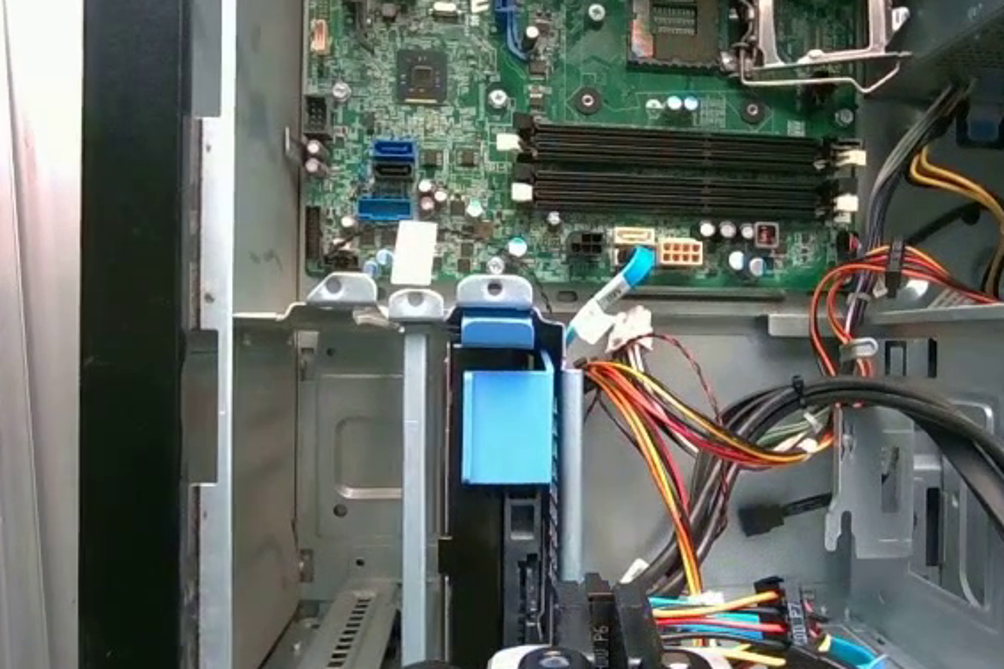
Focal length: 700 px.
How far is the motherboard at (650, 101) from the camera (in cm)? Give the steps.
Real span ≈ 24.0 cm
Edge pixels: (305, 101), (855, 101)
Span in pixels = 855 − 305 = 550 px
Distance from the camera = focal length × real span / span in pixels = 700 × 24.0 / 550 = 30.5 cm
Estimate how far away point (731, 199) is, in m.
0.305
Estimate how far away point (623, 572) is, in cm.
32.2
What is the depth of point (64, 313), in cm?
29.9
